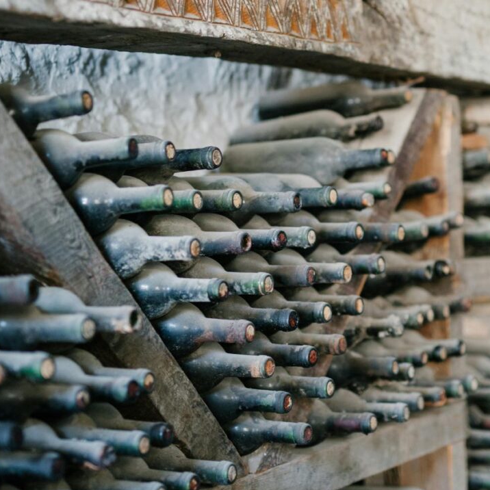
The depth of the dusty wine bottle near (306, 157) is 1.82 m.
